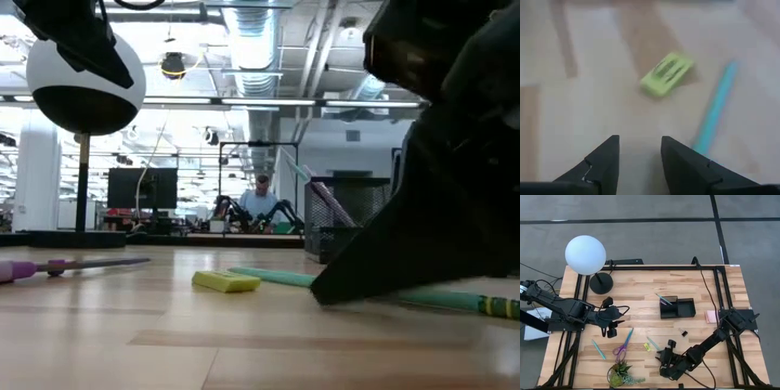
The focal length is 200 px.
Q1. What translation of the gripper, in its own frame, lands the fingertips on the pen seen at (x=714, y=105)? Report lengths in cm. A rough figure will do. Don't use digits.
A1. Right: five centimetres, up: one centimetre, forward: three centimetres.

